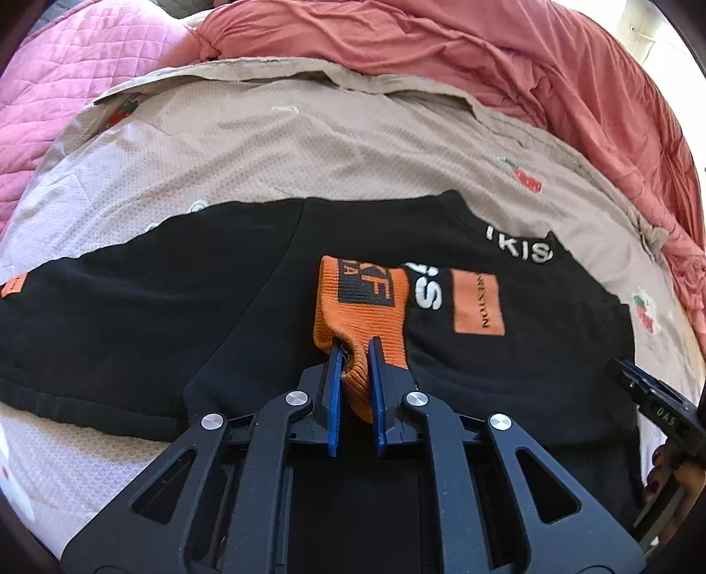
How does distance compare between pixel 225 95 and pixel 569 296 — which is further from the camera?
pixel 225 95

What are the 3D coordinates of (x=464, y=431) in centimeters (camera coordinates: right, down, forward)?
(3.3, 4.4, 6.6)

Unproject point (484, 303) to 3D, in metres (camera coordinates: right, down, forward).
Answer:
(0.088, 0.014, 0.168)

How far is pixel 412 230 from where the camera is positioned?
186 mm

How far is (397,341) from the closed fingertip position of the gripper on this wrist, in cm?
2.4

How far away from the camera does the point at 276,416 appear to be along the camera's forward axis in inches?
2.65

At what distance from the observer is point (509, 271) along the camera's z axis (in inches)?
7.57

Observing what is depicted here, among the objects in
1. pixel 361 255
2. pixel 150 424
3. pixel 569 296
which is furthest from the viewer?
pixel 569 296

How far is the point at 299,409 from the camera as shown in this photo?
72 mm

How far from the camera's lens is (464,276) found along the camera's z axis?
0.17m

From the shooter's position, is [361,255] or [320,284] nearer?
[320,284]

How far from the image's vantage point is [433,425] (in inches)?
2.50

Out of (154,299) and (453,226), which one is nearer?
(154,299)

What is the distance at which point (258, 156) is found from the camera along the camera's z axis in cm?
21.6

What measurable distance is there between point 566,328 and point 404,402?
0.20 m

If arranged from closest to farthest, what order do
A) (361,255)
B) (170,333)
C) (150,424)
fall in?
(150,424) → (170,333) → (361,255)

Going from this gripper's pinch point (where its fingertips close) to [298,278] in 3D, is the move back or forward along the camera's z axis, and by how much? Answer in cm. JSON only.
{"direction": "forward", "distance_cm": 2.3}

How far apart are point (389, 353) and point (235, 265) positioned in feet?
0.33

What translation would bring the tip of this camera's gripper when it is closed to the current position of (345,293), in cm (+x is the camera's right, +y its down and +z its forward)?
(-0.4, -2.9, 0.9)

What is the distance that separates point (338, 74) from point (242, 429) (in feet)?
1.41

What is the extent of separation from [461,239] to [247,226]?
153 millimetres

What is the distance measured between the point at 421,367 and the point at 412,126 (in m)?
0.28

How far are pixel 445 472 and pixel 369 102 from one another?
15.43 inches

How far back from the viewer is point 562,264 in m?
0.21

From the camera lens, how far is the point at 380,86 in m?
0.33

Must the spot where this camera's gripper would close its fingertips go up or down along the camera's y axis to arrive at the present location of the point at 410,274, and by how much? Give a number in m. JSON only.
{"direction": "up", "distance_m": 0.039}

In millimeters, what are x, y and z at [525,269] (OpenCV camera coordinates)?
(147, -11, 198)
